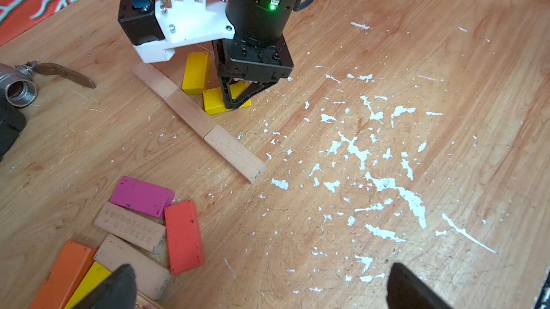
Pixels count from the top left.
Prompt: A cursor meant for the red block located at (x=184, y=235) was placed on the metal valve by mistake. Which direction, as seen in this photo, corrects it: left or right?
Response: right

Prompt: As the camera sees it, on which side, left or right, is the magenta block located at (x=141, y=196) free to be touched without a sideways swipe also catching the metal valve?
Response: right

Prompt: Looking from the bottom of the picture upward, is the magenta block located at (x=141, y=196) seen earlier than the orange block located at (x=61, y=280)?
Response: no

Prompt: To bring the orange block located at (x=61, y=280) horizontally closer to the red block located at (x=184, y=235), is moving it leftward in the image the wrong way?
Response: yes

Prompt: For someone behind the camera facing the same way, is the magenta block located at (x=141, y=196) on their left-hand side?
Response: yes

